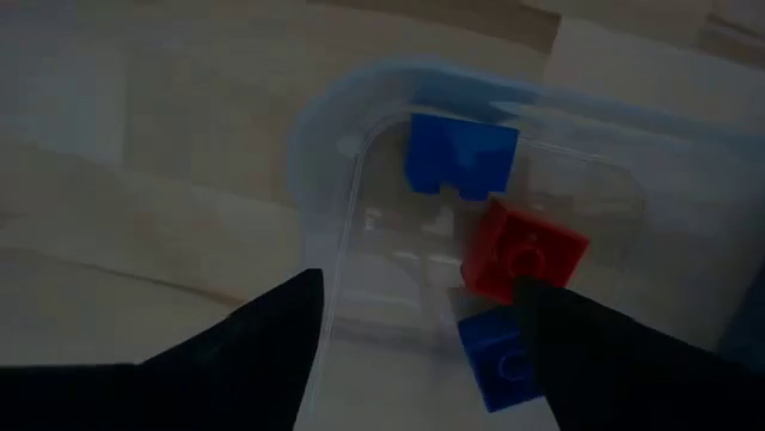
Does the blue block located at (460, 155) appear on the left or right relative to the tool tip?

Right

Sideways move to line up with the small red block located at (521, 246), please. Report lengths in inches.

1.4in right

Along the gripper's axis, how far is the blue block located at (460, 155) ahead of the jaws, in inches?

0.9in

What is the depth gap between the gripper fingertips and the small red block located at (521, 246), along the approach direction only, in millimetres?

24mm

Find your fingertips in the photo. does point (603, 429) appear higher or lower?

Lower

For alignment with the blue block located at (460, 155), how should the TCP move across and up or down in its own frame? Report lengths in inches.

0.5in right, then 1.2in up

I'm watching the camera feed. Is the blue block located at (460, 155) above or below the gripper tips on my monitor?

Above

